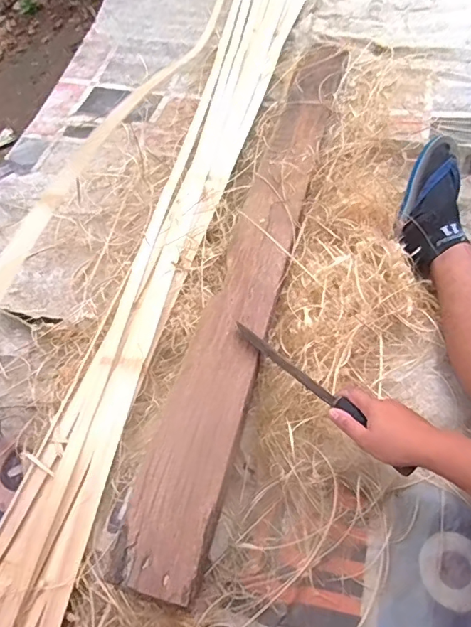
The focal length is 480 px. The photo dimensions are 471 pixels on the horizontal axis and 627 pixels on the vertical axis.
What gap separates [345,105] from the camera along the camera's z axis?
3.555 ft

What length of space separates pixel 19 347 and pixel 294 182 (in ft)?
1.946

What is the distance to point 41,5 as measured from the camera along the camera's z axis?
148.7 centimetres

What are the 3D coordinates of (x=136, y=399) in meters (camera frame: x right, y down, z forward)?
(-0.158, 0.139, 0.774)

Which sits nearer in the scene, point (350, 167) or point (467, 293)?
point (467, 293)

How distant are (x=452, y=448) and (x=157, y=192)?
0.783m

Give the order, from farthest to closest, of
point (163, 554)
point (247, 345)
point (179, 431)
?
1. point (247, 345)
2. point (179, 431)
3. point (163, 554)

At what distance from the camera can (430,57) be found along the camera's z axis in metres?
1.215

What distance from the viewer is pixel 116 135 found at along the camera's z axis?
1161mm

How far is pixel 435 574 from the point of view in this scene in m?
0.614

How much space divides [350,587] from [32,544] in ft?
1.389

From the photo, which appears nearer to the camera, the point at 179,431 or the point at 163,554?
the point at 163,554

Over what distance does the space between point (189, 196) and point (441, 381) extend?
1.966 ft

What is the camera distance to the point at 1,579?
623 millimetres

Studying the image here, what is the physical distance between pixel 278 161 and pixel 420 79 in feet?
1.790

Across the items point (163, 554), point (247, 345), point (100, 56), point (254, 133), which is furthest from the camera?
point (100, 56)

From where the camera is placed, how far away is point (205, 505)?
1.876 feet

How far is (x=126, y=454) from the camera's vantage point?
2.379ft

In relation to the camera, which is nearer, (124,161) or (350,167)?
(350,167)

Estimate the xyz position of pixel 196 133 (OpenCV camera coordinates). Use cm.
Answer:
(-9.4, -43.0, 114.7)

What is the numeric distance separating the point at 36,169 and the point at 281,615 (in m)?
1.050

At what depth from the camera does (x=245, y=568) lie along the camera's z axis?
2.013 feet

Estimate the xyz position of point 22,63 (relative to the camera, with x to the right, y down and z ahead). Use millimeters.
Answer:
(-610, -715, 1376)
